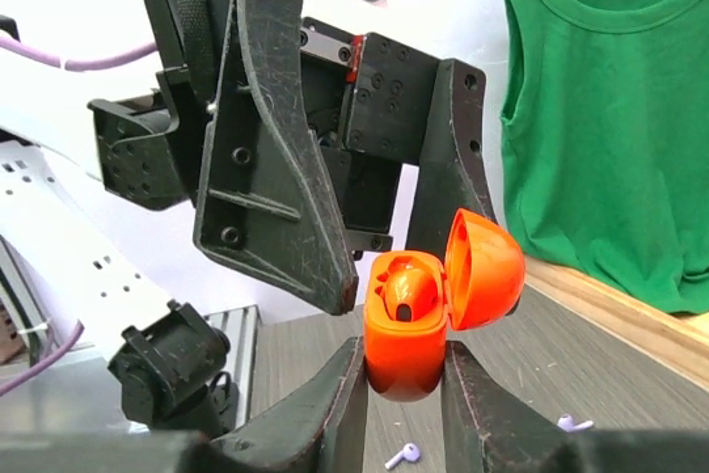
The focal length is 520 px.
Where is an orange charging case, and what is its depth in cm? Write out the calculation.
Location: (417, 294)
Edge pixels: (367, 363), (498, 226)
Span in pixels = √((498 - 367)² + (363 - 226)²) = 190 px
Real span ≈ 4.7 cm
Distance = focal length · real span / span in pixels = 520 · 4.7 / 190 = 12.9 cm
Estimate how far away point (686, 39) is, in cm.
59.3
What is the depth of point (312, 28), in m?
0.203
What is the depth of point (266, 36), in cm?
17.1
